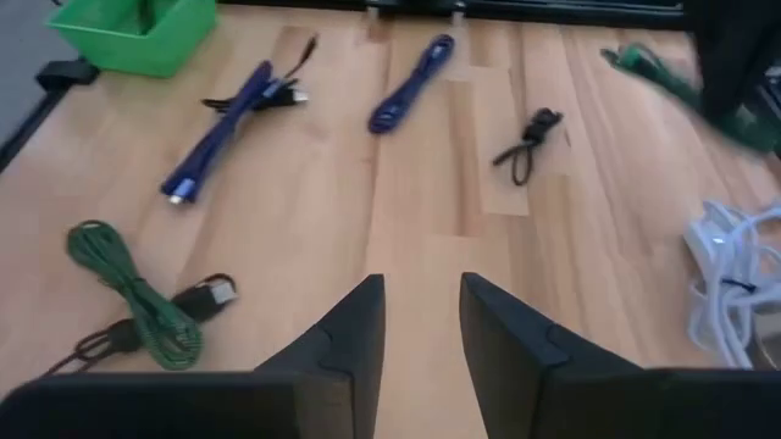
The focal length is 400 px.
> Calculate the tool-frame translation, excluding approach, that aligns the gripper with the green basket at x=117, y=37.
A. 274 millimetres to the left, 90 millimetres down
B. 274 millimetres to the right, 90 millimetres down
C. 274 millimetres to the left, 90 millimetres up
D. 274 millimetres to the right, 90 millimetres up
C
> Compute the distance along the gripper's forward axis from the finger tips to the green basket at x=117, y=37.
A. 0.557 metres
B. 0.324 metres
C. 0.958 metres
B
